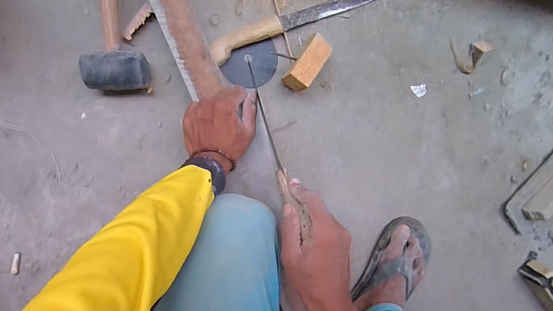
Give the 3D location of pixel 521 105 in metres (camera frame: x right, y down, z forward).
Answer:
(0.514, -0.104, 0.611)

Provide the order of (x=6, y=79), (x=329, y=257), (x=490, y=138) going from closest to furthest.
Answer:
(x=329, y=257) → (x=6, y=79) → (x=490, y=138)

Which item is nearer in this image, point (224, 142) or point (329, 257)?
point (329, 257)

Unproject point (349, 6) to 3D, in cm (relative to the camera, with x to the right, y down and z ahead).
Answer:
(13.5, -27.6, 53.9)

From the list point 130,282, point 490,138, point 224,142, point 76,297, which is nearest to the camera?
point 76,297

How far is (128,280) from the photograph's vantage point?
213 mm

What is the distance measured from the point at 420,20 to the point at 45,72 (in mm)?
679

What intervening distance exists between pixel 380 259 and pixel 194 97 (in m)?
0.450

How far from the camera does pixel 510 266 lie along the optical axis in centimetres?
63.1

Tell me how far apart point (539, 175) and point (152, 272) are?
0.740 meters

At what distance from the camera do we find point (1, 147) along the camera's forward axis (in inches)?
18.73

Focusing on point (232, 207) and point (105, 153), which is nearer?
point (232, 207)

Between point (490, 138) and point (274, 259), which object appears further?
point (490, 138)

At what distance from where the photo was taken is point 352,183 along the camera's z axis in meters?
0.570

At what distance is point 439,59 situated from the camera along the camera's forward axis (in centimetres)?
57.4

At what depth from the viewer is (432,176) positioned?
1.947ft

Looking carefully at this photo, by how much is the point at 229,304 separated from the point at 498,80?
66.1cm

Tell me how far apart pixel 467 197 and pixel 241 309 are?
0.526m

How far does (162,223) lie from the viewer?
0.257m

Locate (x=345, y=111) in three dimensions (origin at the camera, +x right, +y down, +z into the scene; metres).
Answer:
(0.134, -0.084, 0.562)

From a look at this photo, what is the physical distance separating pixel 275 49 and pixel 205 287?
0.408 metres

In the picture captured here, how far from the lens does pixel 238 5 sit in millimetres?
520

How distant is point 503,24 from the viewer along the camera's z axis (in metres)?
0.591
